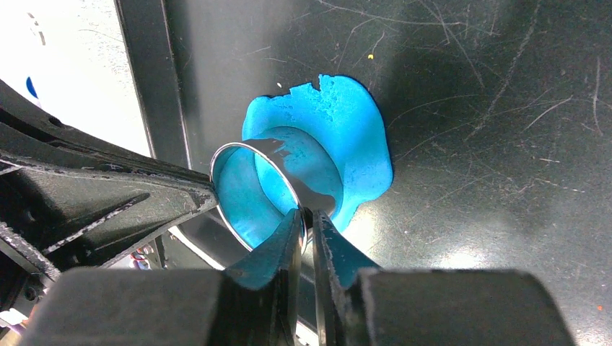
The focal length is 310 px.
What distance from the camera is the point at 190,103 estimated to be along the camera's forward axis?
0.753 ft

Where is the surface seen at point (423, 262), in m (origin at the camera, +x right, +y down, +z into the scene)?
(0.059, 0.046, 0.158)

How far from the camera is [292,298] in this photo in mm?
88

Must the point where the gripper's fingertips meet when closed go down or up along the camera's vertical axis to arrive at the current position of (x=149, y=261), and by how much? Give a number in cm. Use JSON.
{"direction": "down", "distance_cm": 10.3}

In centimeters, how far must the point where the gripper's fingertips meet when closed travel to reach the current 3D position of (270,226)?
5.3

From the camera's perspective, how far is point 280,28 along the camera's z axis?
0.509ft

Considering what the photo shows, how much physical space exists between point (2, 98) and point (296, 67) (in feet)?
0.432

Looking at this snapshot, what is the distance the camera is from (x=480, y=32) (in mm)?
106

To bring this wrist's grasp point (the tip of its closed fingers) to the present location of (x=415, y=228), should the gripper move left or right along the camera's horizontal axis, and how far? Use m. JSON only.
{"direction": "right", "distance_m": 0.054}

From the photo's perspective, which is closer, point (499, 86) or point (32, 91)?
point (499, 86)

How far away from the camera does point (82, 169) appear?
136mm

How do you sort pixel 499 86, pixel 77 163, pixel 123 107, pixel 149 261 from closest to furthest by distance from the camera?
pixel 499 86
pixel 77 163
pixel 123 107
pixel 149 261

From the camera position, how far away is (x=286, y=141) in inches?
6.24

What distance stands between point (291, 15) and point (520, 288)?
0.149 meters

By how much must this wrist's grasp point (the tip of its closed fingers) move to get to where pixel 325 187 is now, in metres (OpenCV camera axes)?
(0.009, -0.011, 0.004)

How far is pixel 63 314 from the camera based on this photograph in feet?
0.100

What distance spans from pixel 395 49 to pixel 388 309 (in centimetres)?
11.8

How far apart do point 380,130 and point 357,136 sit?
0.040ft

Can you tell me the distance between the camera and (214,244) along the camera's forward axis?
0.857 ft

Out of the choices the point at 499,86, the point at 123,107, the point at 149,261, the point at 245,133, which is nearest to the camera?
the point at 499,86

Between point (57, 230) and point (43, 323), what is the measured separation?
146 mm

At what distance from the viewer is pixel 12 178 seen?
0.127 m

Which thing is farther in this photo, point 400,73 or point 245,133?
point 245,133

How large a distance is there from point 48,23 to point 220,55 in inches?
11.09

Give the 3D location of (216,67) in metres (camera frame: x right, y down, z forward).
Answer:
(-0.058, -0.067, 0.196)

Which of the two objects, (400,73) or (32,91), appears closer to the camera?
(400,73)

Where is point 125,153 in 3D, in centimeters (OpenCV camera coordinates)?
(-9.4, -1.0, 15.9)
